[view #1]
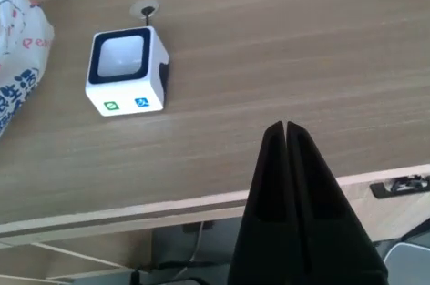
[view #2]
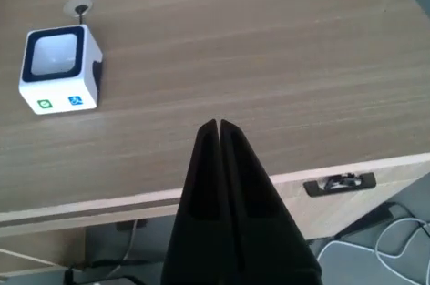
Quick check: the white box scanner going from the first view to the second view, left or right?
left

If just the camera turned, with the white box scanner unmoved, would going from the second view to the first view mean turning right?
no

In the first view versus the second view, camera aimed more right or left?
left

